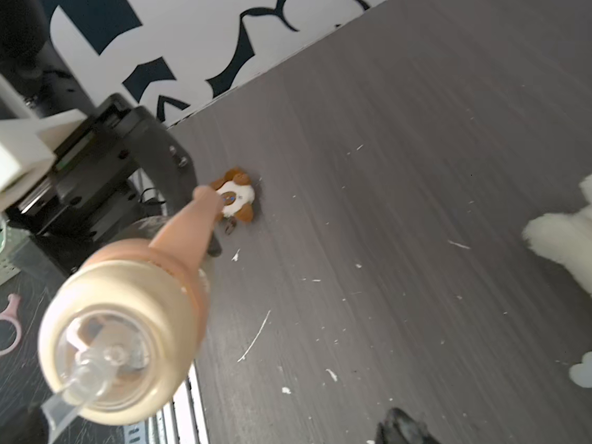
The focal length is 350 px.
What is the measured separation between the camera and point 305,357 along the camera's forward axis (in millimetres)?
462

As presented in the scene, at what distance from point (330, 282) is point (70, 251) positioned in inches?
13.97

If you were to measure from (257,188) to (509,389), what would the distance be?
39.0 cm

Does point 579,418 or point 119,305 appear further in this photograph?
point 579,418

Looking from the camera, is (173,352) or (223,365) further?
(223,365)

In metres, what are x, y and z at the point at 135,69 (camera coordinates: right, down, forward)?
(-0.312, -0.275, 0.629)

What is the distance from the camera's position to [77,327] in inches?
4.27

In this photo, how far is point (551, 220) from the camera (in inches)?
16.55

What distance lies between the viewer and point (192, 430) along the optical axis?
451 millimetres

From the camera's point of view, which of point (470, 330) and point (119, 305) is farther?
point (470, 330)

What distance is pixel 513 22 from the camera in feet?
1.939

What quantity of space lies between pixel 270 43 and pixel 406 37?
0.253 metres

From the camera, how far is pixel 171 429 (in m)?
0.455

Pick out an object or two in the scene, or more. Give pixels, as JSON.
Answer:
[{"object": "clear spout", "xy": [74, 389]}]

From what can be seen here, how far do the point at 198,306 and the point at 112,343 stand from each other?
35 millimetres

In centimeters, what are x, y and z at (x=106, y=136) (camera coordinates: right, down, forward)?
(-10.9, -4.6, 18.4)

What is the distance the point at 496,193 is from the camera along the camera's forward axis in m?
0.495

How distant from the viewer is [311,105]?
62.3 cm
